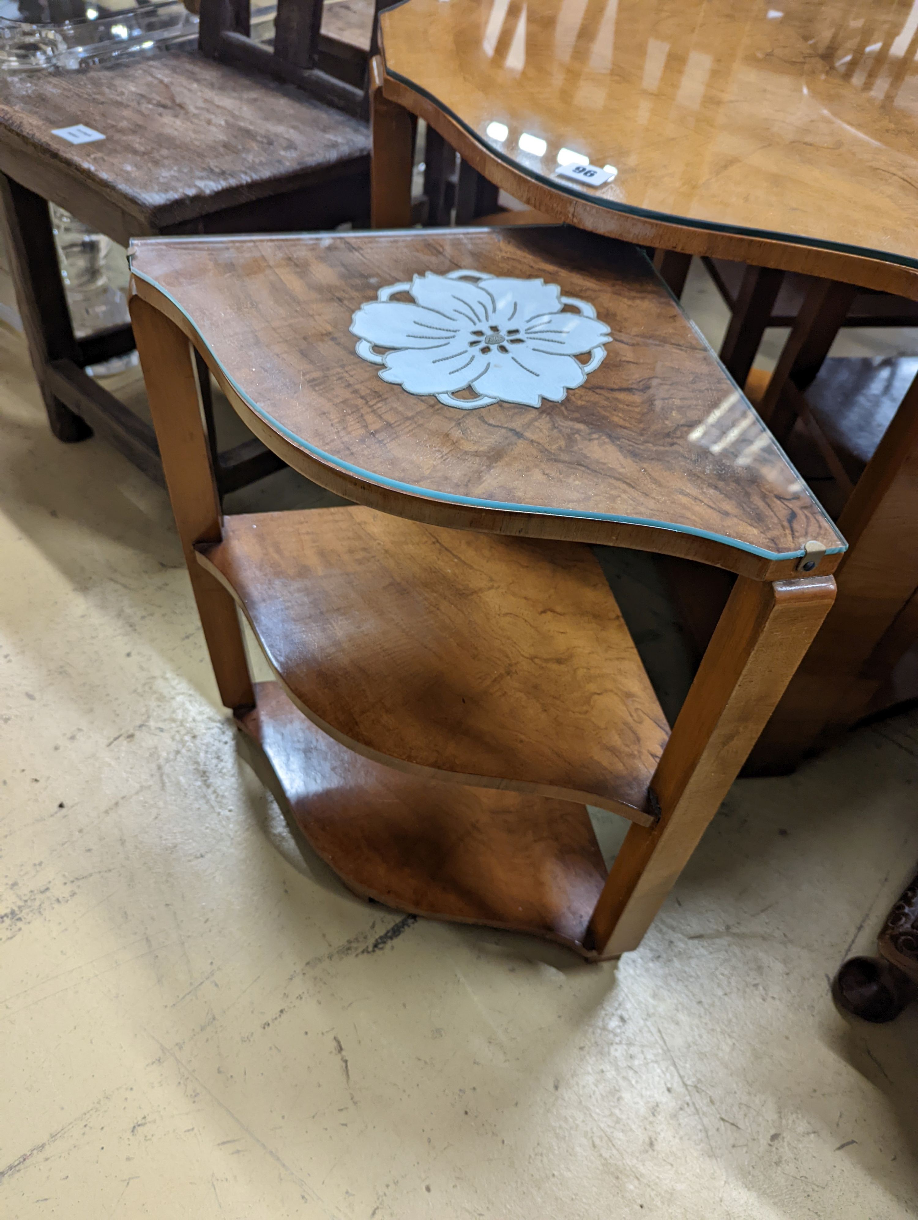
| point 2,974 depth (from camera) (inches) | 36.6 |
| the floral cutwork doily observed depth (inches) | 29.7 |
| est. distance point 713,187 to the bottom tier of table at 432,832 (inches) | 23.5 |
| the bottom tier of table depth (from camera) (inches) | 40.0 |
| d(point 2,974, the floral cutwork doily at 482,339) (inches) | 26.1 |
| estimated depth of point 293,327 (inches) | 29.1 |
| point 729,716 / point 293,327 distance (inches) | 15.3 |
